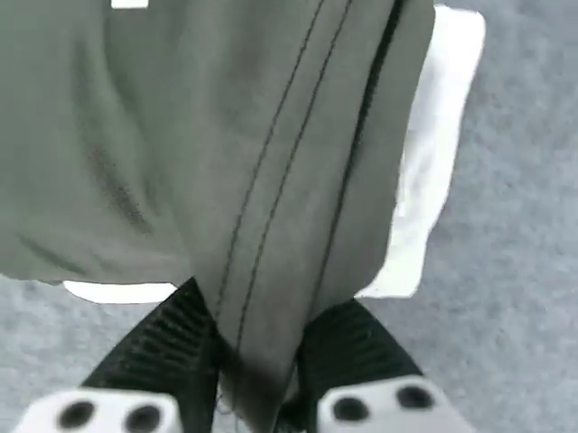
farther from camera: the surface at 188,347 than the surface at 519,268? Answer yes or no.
No
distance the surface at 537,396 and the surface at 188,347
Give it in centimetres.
That's roughly 26.3 centimetres.
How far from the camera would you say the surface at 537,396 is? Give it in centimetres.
Looks like 26.1 centimetres.
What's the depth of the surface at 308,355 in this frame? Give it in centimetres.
Looks like 9.2 centimetres.
